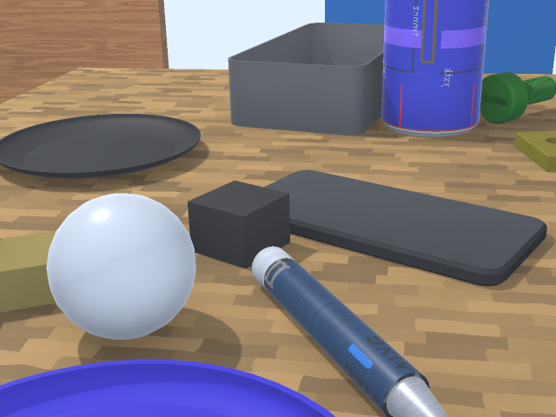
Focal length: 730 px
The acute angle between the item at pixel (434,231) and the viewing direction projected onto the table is 53 deg.
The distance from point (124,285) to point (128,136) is 12.1in.
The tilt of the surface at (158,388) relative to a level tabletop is 29 deg.
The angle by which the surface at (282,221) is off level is 90 deg.
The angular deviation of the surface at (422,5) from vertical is 0 deg.
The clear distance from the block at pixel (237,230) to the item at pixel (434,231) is 0.3in.
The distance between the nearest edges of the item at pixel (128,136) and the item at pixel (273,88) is 1.7in.
